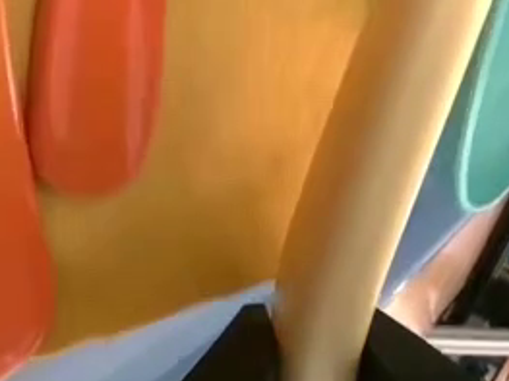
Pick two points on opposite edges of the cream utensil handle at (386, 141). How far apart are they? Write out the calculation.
Actual size ≈ 1.4 cm
Endpoints: (328, 121), (430, 157)
Size in pixels = √((430 − 328)² + (157 − 121)²) = 108 px
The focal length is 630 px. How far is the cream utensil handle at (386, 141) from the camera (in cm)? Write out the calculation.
Distance from the camera = focal length × actual size ÷ size in pixels = 630 × 1.4 ÷ 108 = 8.2 cm
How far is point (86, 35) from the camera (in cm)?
7.7
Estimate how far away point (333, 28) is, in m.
0.13
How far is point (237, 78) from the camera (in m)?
0.11
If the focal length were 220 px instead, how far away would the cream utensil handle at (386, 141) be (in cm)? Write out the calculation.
Distance from the camera = focal length × actual size ÷ size in pixels = 220 × 1.4 ÷ 108 = 2.9 cm
